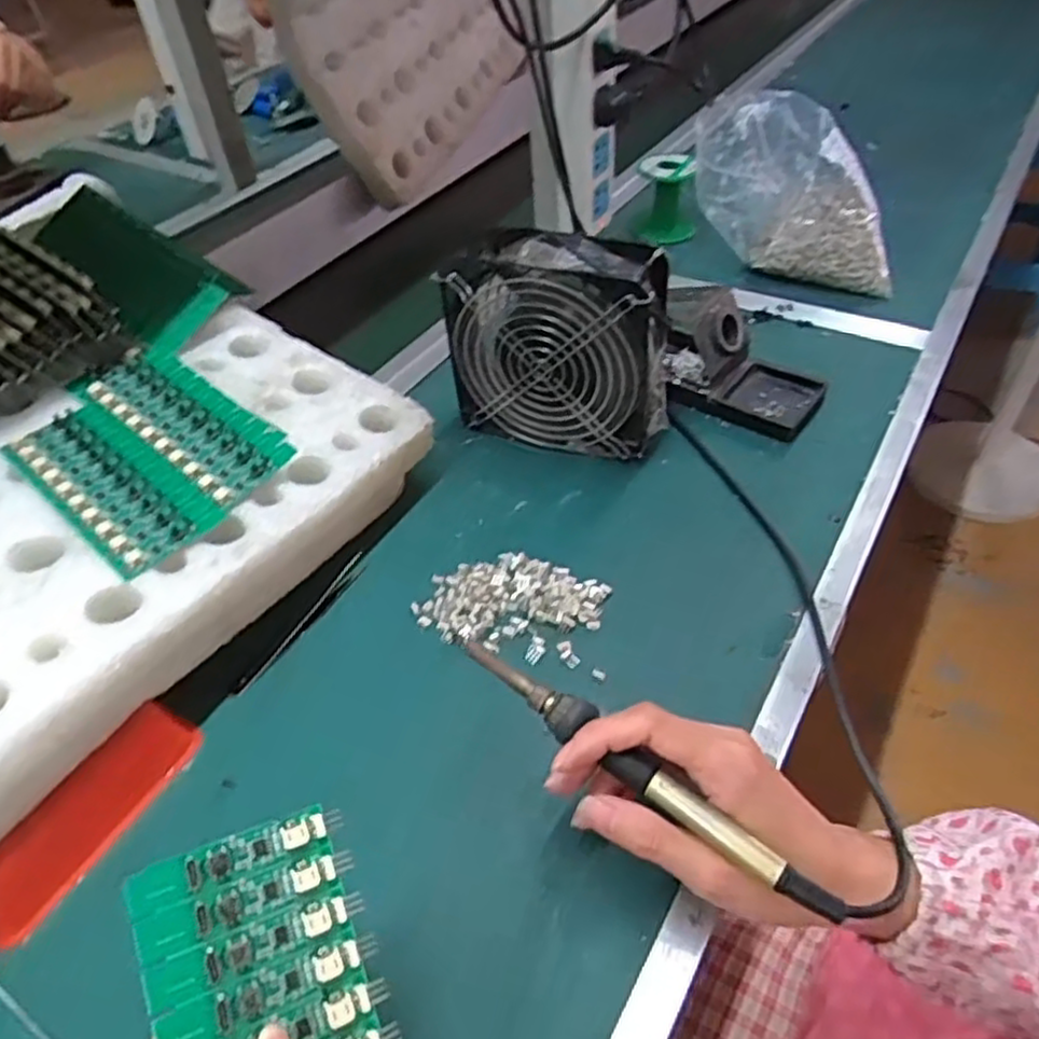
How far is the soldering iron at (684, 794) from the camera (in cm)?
33.7
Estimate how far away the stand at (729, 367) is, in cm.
60.9
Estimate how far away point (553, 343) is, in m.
0.530
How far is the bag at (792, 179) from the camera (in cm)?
73.0
